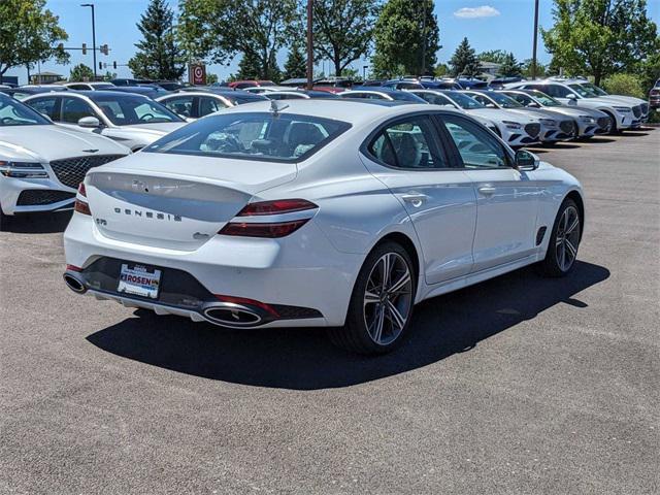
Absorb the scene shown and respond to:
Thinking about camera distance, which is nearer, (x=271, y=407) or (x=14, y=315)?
(x=271, y=407)

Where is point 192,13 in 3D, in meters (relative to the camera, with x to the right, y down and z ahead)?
(-9.81, -16.64, 57.94)

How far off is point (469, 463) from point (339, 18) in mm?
57912

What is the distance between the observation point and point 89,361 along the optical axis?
189 inches

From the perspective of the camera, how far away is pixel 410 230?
5094mm

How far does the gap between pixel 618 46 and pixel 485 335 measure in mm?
40844

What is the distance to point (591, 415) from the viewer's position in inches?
167

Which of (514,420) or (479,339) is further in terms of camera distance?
(479,339)

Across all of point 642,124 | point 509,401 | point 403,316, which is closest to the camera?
point 509,401

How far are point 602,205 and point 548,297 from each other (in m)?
5.71

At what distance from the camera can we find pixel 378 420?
161 inches

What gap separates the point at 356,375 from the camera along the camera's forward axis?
470cm

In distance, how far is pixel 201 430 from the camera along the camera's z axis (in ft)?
12.8

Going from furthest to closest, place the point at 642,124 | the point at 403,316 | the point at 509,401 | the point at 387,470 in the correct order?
the point at 642,124 → the point at 403,316 → the point at 509,401 → the point at 387,470

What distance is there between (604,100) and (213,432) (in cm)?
2569

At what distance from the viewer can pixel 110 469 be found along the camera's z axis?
351 cm

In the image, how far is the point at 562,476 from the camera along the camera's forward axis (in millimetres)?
3580

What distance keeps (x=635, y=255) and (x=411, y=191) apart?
4.17 m

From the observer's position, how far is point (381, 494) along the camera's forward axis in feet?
11.1

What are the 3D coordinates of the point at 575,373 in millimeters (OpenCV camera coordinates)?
(1468, 754, 4855)

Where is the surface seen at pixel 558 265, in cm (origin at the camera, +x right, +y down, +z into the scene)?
(201, 16, 714)

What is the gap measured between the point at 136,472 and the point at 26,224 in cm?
653

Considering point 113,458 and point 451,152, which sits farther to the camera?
point 451,152
